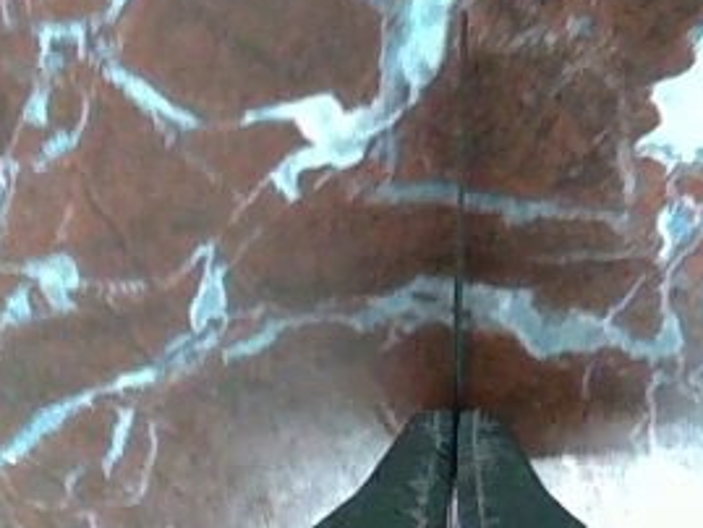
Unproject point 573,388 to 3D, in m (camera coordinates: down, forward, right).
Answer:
(0.018, 0.144, 0.032)

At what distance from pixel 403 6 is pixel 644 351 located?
0.06 meters

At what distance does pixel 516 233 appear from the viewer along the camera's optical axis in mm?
139

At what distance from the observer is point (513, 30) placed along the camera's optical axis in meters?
0.13

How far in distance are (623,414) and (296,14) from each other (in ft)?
0.23

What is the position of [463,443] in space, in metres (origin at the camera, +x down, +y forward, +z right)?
(0.022, 0.127, 0.014)

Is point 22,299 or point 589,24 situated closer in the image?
point 589,24

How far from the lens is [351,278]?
0.477 feet

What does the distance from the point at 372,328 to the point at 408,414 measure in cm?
1.4

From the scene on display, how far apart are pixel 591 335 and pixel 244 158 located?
54 mm

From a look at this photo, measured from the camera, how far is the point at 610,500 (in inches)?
5.84

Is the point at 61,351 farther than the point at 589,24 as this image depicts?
Yes

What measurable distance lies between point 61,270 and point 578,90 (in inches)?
3.05

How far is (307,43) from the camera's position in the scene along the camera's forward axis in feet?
0.45

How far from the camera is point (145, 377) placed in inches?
6.12

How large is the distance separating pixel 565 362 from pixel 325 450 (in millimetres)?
39

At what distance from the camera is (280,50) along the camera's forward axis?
13.8cm

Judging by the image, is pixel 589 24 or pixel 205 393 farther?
pixel 205 393

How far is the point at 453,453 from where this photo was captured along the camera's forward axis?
127 millimetres

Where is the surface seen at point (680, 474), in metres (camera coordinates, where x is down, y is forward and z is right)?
(0.031, 0.145, 0.048)

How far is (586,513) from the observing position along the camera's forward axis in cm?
15.0
